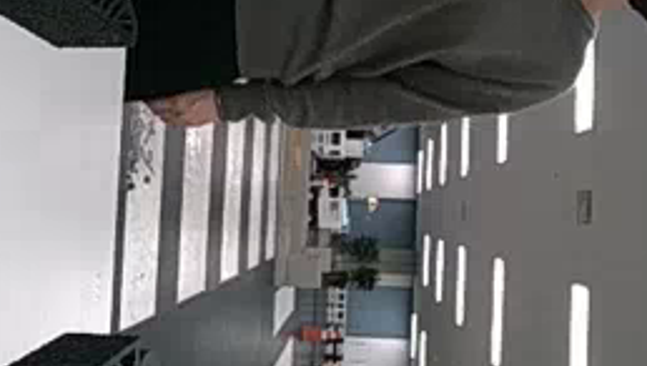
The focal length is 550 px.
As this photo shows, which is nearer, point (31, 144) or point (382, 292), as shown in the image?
point (31, 144)

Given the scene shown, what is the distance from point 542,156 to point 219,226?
300.2 centimetres

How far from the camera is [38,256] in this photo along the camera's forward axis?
48.7 centimetres

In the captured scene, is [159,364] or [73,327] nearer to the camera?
[73,327]

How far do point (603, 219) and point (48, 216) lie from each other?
3861 mm

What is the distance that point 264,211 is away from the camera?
566.1cm

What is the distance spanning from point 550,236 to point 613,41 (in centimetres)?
175.7

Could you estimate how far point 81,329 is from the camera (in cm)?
56.8

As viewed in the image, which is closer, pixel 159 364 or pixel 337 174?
pixel 159 364

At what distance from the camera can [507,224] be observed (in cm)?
606.1

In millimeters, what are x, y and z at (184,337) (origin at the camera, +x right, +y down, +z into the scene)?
(-822, 916, 3239)

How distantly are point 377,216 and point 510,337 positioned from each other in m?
3.50

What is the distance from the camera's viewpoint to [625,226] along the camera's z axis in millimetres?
3357

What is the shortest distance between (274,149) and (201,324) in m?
2.85

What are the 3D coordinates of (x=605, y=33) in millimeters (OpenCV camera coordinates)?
(1994, -1055, 3779)

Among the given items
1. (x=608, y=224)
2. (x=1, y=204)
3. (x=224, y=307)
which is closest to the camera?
(x=1, y=204)

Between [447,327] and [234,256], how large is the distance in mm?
4582

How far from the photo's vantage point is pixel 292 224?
23.060 ft

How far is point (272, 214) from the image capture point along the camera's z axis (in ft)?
20.15

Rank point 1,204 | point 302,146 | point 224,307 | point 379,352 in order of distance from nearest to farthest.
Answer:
point 1,204 < point 224,307 < point 302,146 < point 379,352

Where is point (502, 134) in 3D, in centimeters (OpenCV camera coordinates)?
(212.4, -57.8, 638.5)

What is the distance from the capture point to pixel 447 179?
27.378 ft

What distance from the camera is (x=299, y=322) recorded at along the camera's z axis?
8.73 metres
